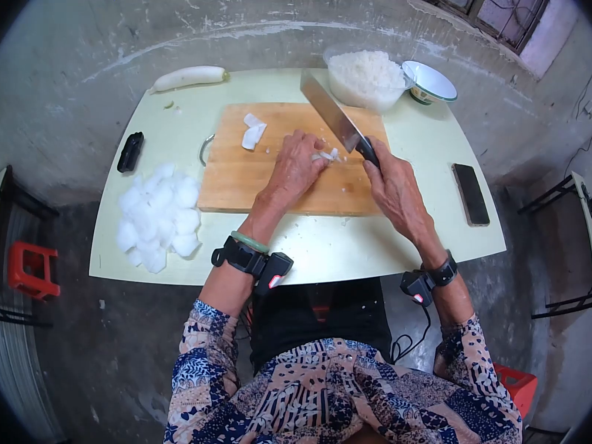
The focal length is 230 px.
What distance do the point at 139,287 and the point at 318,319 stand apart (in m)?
0.974

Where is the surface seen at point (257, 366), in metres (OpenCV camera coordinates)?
(-0.093, 0.342, 0.454)

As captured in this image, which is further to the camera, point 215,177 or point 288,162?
point 215,177

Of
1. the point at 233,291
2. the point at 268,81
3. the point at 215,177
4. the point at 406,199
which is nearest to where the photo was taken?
the point at 406,199

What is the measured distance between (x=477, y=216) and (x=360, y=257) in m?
0.324

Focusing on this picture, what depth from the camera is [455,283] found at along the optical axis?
0.934 ft

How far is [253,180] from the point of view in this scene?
0.397 meters

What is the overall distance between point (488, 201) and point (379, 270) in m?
0.380

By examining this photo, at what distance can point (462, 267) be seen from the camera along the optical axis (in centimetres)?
120.8

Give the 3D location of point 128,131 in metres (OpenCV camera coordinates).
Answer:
(-0.443, -0.236, 0.446)

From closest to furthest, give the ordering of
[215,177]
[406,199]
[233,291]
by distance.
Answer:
[406,199]
[233,291]
[215,177]

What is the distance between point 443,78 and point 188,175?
75.8 cm

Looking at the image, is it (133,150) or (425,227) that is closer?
(425,227)

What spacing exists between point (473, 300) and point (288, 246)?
143.3cm

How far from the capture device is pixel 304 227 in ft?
1.309

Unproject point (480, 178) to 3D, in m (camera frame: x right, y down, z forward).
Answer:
(0.489, -0.113, 0.450)

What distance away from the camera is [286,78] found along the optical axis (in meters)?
0.536

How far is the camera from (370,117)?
1.553 feet

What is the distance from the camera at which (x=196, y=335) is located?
268 millimetres

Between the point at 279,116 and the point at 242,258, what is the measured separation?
1.040 ft

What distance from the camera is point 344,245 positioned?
1.282 ft

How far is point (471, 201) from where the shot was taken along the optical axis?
424mm
